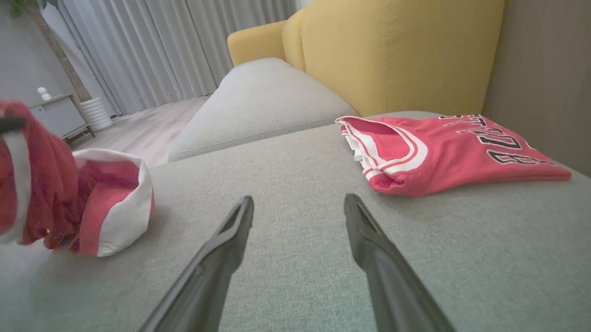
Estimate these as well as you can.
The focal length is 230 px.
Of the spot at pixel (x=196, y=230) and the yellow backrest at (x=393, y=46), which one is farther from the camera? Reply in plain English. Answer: The yellow backrest at (x=393, y=46).
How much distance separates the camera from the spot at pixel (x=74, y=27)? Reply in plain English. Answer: It's 9.2ft away.
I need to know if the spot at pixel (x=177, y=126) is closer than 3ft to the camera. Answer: No.
